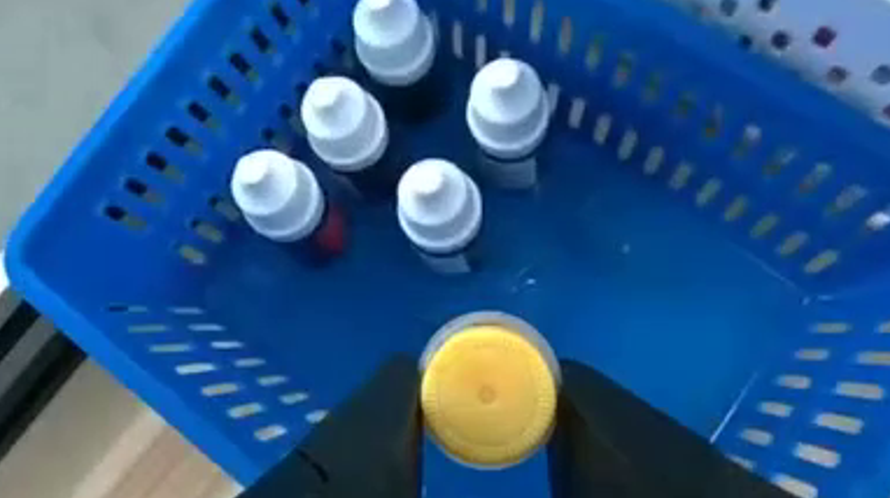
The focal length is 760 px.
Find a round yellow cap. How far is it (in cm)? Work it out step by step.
Location: (492, 389)
Endpoints: (420, 390), (557, 390)
Span in the image = 557 - 420 = 137 px
True span ≈ 1.6 cm
Distance from the camera = focal length * true span / span in the image = 760 * 1.6 / 137 = 8.9 cm
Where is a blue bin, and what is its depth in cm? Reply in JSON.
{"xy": [714, 261], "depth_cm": 17.7}
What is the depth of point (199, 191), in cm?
17.0
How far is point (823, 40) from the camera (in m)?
0.12
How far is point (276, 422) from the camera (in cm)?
15.2
